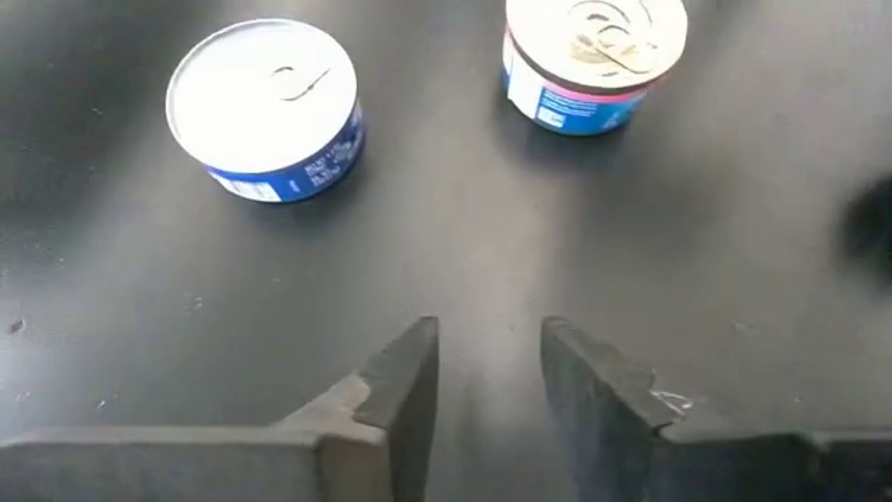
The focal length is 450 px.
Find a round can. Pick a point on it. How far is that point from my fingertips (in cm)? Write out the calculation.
Where the fingertips would meet: pixel (491, 334), depth ≈ 11.0 cm
Round can: pixel (265, 113), depth ≈ 20.7 cm
Ahead = object depth - fingertip depth = 20.7 - 11.0 = 9.7 cm
Right of the fingertips ≈ -9.5 cm
Down from the fingertips ≈ -8.4 cm
Distance = sqrt(ahead^2 + right^2 + down^2) = sqrt(9.7^2 + (-9.5)^2 + (-8.4)^2) = 16.0 cm
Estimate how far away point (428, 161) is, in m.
0.236
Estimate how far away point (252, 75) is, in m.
0.214
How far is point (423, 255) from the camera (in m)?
0.218
